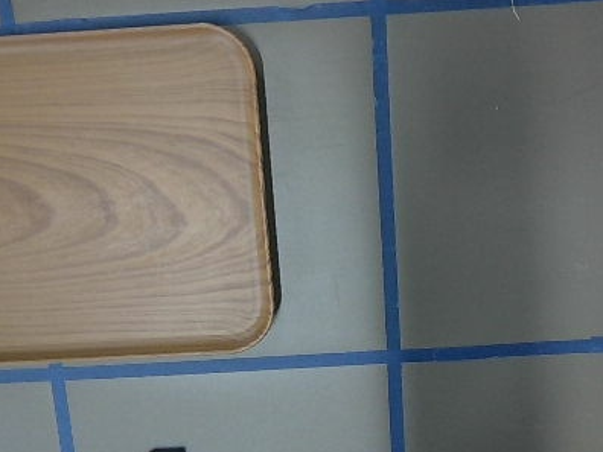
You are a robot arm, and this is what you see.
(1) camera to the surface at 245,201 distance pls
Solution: Around 479 millimeters.
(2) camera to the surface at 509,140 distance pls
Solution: Around 459 millimeters.
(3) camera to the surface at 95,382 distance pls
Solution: Around 519 millimeters.
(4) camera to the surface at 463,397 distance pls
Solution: Around 501 millimeters.
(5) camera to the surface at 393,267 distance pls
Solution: Around 484 millimeters.
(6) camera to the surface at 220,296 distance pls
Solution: Around 495 millimeters.
